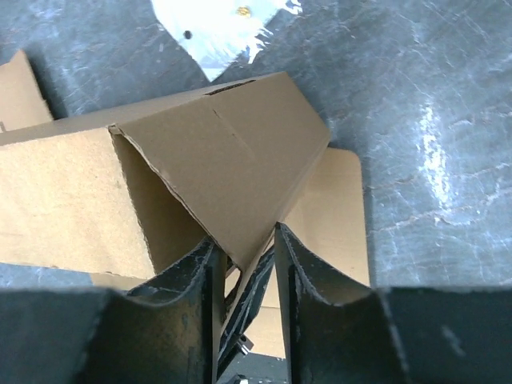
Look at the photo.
The cardboard at column 114, row 191 is at a depth of 125 millimeters.
Taken left-right from the claw, the cardboard at column 114, row 191 is located 54 millimeters left.
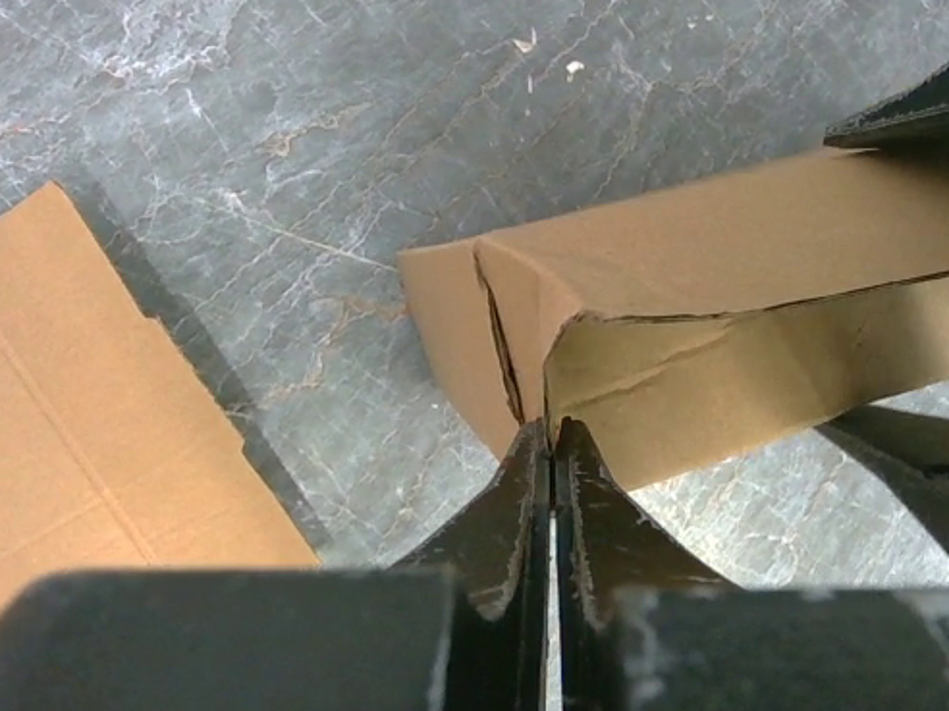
The cardboard at column 87, row 453 is at a depth of 287 millimeters.
Taken left-right from the claw, the cardboard at column 87, row 453 is located 180 millimeters left.
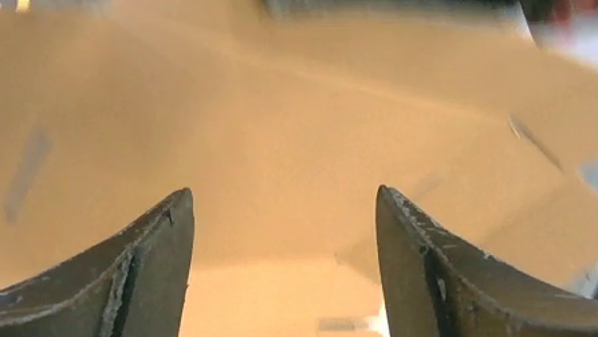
The paper box at column 16, row 136 is at a depth of 180 millimeters.
Taken left-right from the claw, the paper box at column 16, row 136 is located 92 millimeters left.
